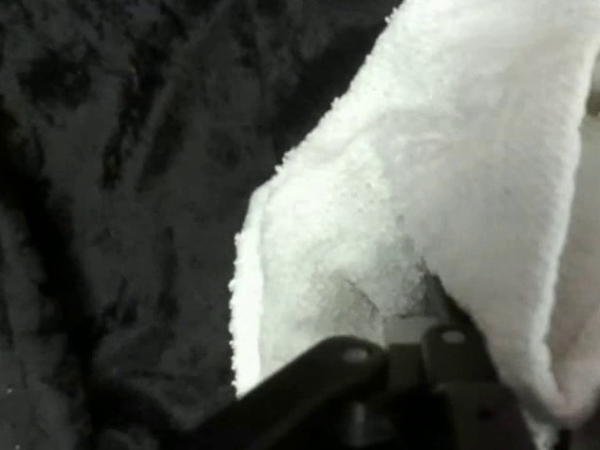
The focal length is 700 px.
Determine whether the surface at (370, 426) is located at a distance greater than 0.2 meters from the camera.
no
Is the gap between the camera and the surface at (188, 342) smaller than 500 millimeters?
yes
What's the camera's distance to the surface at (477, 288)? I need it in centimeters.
About 12.6 centimeters from the camera.
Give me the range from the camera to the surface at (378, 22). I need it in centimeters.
About 19.0 centimeters from the camera.
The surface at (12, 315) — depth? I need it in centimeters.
Close to 19.5 centimeters.
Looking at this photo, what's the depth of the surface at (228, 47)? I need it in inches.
It's roughly 7.7 inches from the lens.
